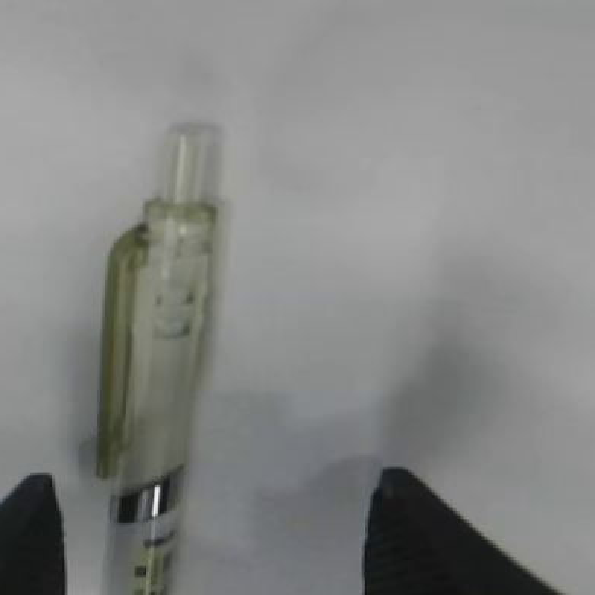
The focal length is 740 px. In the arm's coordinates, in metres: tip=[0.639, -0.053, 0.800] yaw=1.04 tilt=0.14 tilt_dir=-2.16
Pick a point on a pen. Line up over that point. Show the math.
Pen: at (154, 458)
Going straight down, the gripper lands at: (214, 465)
Error right in the picture ~ -0.009 m
Error up in the picture ~ 0.005 m
Picture right, in the arm's axes = (cos(yaw), sin(yaw)) = (cos(1.04), sin(1.04)) = (0.506, 0.862)
Picture up, in the arm's axes = (-sin(yaw), cos(yaw)) = (-0.862, 0.506)
Move = error right * picture right + error up * picture up = -0.009 * (0.506, 0.862) + 0.005 * (-0.862, 0.506) = (-0.009, -0.005) m
New position = tip + move = (0.639, -0.053) + (-0.009, -0.005) = (0.630, -0.058) m
Length of the move = sqrt((-0.009)**2 + (-0.005)**2) = 0.010 m
Already lined up (within 0.02 m)? 0.010 < 0.02, so yes
